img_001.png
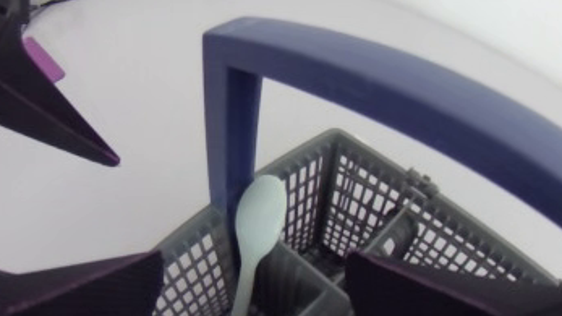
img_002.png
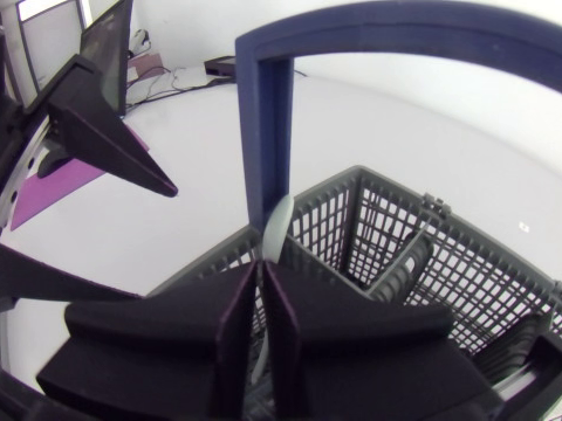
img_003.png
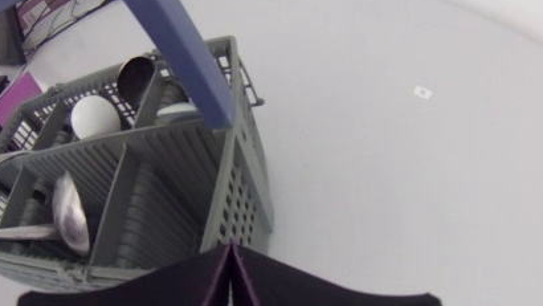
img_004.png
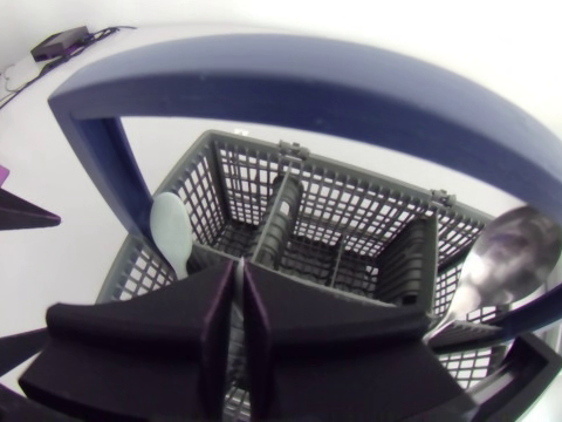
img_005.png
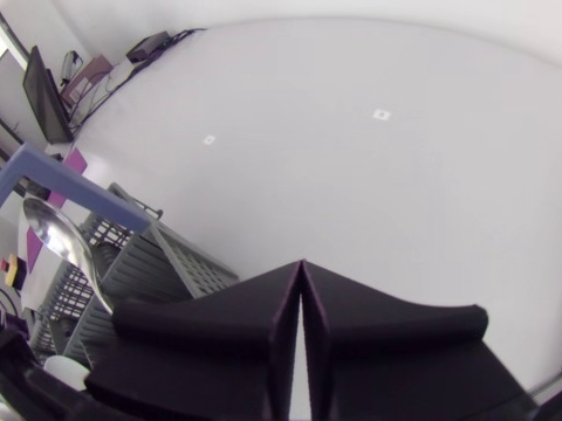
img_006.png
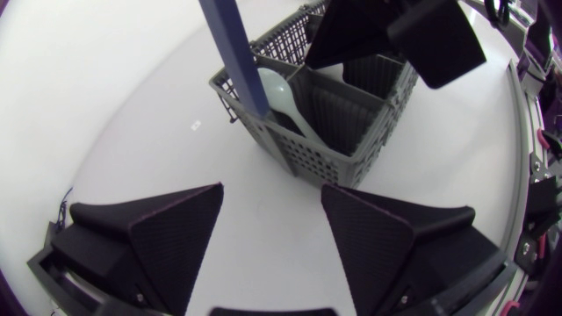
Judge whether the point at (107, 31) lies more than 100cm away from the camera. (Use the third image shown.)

no

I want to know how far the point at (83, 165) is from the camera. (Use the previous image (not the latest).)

about 53.6cm

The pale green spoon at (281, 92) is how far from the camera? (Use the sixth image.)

about 14.5cm

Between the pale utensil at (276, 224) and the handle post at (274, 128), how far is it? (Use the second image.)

about 4.1cm

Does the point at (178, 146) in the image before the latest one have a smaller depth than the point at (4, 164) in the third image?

no

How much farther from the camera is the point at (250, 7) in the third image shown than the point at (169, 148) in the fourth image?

15.8cm

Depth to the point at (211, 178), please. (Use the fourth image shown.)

about 18.4cm

